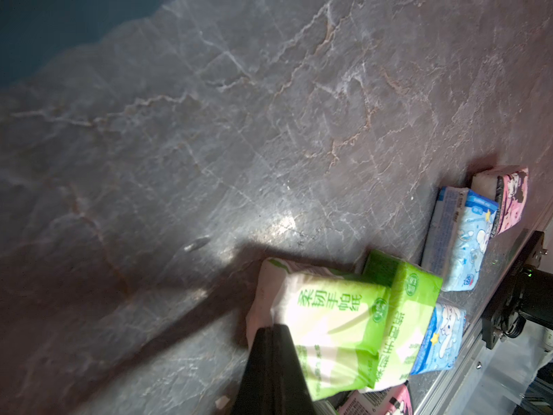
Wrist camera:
[request] depth check: the point at 198,325 beyond the point at 367,81? (Y/N)
[reply] N
[request] How far is the point at 166,103 from where the picture was taken (centimeters)? Leave out the unit.
[reply] 7.9
[request] Compute the depth of the point at 19,105 in camera coordinates. [centimeters] Leave out the unit.
[reply] 6.0
[request] how far is it the point at 348,88 to the point at 198,325
[centimeters] Leave out the unit.
[reply] 12.9
